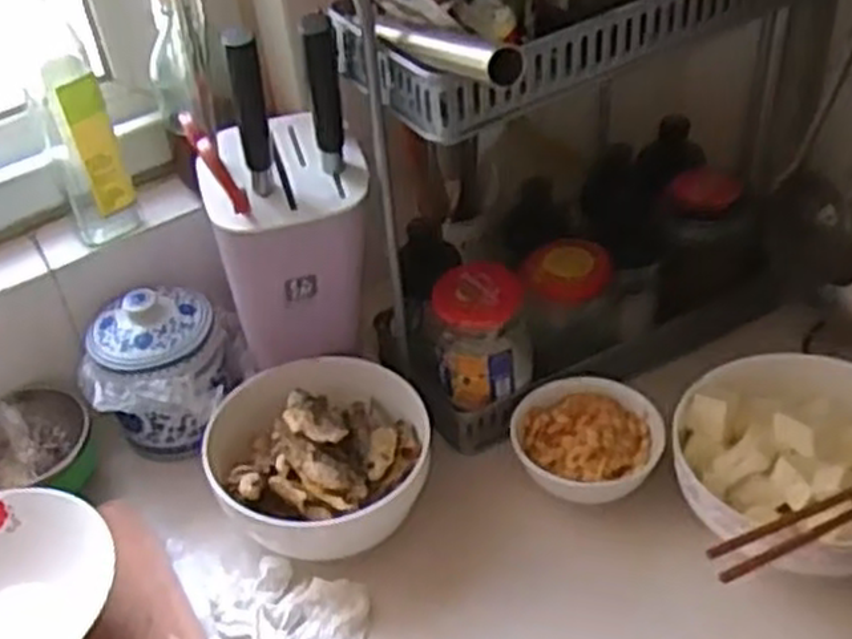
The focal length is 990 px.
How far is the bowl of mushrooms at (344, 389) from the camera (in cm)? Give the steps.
Edge pixels: (201, 458), (431, 458)
Real size ≈ 18.2 cm
Size in pixels = 431 − 201 = 230 px
Depth = focal length × real size / size in pixels = 990 × 18.2 / 230 = 78.3 cm
